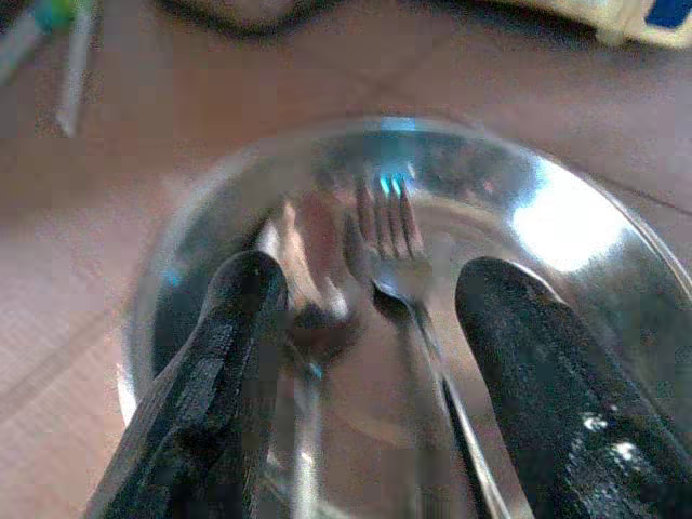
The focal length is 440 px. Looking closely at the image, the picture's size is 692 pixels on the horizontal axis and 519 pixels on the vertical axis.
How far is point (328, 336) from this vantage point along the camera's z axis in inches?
5.32

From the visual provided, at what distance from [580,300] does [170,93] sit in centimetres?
21.7

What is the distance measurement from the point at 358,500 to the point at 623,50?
1.014 feet

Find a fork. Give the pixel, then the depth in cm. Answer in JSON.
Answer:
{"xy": [402, 253], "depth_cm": 15.9}

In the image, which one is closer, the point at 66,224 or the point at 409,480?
the point at 409,480

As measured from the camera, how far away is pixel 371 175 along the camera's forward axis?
0.563 feet

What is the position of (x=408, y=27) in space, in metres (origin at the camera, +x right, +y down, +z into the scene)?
(0.038, -0.150, 0.280)

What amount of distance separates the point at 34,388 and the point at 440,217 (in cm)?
15.2

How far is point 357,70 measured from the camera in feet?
0.82

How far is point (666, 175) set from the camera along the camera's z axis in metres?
0.22

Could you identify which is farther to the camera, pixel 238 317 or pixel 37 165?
pixel 37 165

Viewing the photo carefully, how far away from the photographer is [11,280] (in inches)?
6.32

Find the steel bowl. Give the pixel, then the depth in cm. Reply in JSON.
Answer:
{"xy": [584, 238], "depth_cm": 15.6}

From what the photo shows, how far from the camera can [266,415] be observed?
0.247 ft

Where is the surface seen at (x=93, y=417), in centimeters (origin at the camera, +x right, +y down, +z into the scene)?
(-7.9, 4.9, 13.4)

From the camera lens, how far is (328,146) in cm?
16.8

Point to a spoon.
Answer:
(309, 287)

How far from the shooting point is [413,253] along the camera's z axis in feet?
0.53

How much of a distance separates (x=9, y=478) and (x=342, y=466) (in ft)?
0.31

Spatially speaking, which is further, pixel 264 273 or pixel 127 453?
pixel 264 273
